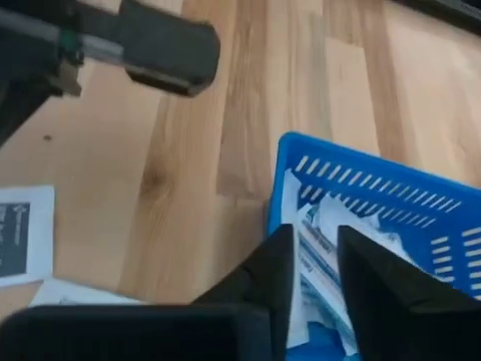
2cm forward along the gripper axis — would that still leave it short of the narrow white packet at (7, 212)? Write 1 for yes and 0 for no.
=> 1
Left/right offset of the narrow white packet at (7, 212) with respect to the end effector? Give it in cm.
=> left 14.9
